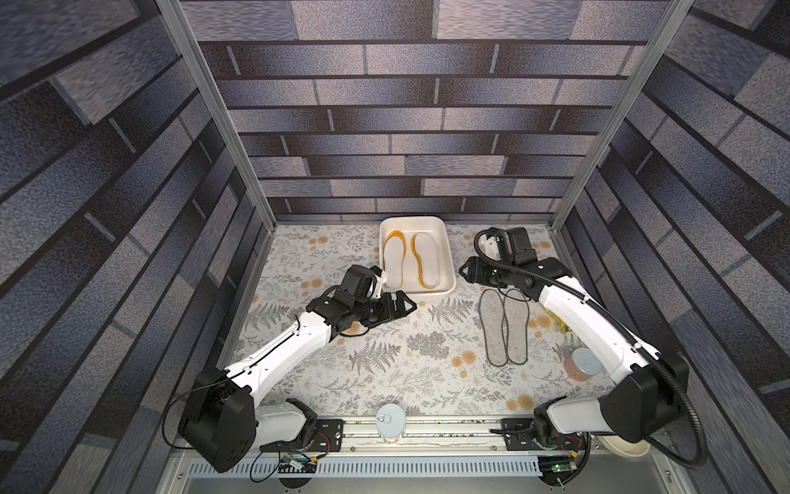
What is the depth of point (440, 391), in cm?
82.9
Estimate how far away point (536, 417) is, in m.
0.682
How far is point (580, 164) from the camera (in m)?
1.054
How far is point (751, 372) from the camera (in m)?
0.573
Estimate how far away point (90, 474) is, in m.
0.539
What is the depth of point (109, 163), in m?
0.564
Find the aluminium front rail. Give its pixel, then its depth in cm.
(453, 433), 77.3 cm
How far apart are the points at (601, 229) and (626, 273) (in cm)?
17.9
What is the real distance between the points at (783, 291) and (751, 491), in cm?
39.8
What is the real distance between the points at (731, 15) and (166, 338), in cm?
141.5
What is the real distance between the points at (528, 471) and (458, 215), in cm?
87.8
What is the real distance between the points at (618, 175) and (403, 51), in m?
0.742
